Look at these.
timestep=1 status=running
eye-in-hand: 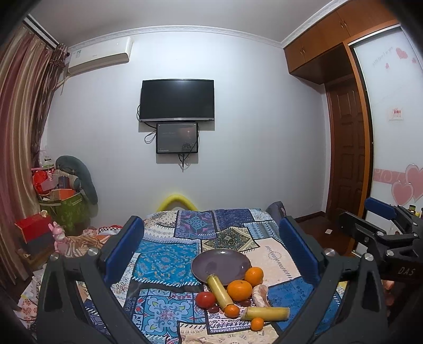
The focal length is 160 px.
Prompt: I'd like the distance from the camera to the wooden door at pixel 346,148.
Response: The wooden door at pixel 346,148 sits about 1.56 meters away.

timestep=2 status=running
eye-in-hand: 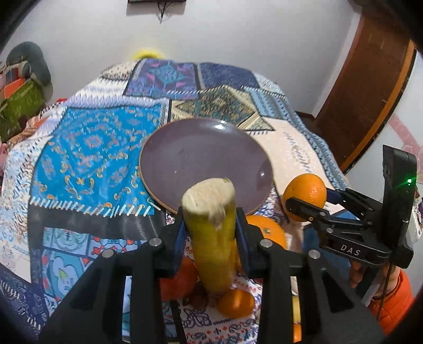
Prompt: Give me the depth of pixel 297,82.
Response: I'd estimate 1.42 meters.

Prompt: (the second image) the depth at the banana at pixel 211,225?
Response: 0.09 meters or so.

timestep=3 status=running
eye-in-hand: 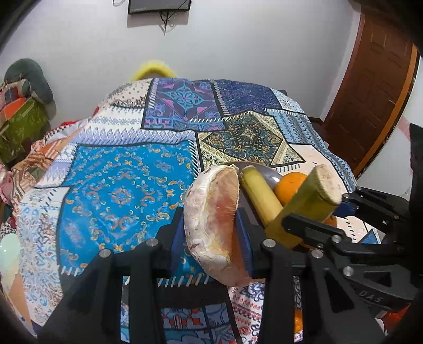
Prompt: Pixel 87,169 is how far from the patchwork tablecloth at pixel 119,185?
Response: It's about 0.08 meters.

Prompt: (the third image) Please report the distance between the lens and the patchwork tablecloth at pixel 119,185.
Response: Its depth is about 0.22 meters.

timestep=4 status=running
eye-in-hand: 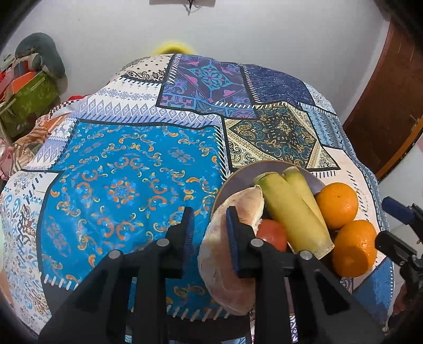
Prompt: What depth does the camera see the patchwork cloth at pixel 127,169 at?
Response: It's 0.17 meters away.

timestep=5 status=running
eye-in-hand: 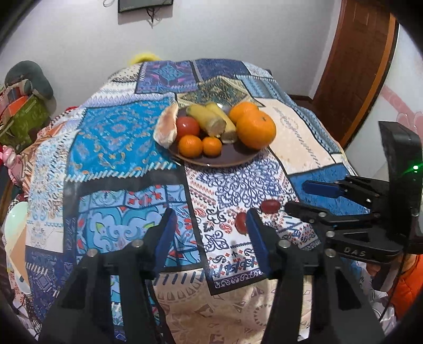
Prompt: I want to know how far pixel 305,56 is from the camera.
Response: 1.32 meters or so.

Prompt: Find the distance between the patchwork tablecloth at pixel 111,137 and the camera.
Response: It's roughly 0.26 meters from the lens.

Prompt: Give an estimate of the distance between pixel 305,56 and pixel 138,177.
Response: 2.11 meters

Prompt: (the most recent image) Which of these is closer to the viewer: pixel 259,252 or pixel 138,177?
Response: Pixel 259,252 is closest.

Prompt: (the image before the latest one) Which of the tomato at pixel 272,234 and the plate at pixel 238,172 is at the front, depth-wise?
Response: The nearer one is the tomato.

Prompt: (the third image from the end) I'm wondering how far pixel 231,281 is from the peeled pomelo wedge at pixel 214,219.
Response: It's about 0.05 meters.

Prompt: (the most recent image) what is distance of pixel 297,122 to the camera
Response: I'd estimate 0.38 meters.

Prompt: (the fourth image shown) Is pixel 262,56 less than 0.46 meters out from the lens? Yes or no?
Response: no

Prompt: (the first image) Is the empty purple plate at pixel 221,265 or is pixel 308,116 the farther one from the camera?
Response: Pixel 308,116 is farther.

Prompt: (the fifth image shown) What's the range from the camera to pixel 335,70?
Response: About 1.26 meters from the camera.

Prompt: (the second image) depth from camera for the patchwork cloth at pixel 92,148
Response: I'd estimate 0.20 meters.

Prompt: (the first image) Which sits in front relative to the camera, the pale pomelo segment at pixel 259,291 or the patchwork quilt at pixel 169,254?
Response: The pale pomelo segment.

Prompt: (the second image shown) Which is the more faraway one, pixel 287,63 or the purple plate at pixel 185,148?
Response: Looks like pixel 287,63.

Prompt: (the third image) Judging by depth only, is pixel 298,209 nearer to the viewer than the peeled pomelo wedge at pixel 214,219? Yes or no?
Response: no

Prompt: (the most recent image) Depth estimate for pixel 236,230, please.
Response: Estimated at 0.20 meters.

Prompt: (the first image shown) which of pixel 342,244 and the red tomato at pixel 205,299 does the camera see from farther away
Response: Pixel 342,244, by depth.

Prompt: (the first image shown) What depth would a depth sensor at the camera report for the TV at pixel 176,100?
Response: Roughly 1.41 meters from the viewpoint.

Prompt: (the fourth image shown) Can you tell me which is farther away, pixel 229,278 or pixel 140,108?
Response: Pixel 140,108 lies farther out.

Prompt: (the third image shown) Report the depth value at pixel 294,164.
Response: Approximately 0.32 meters.

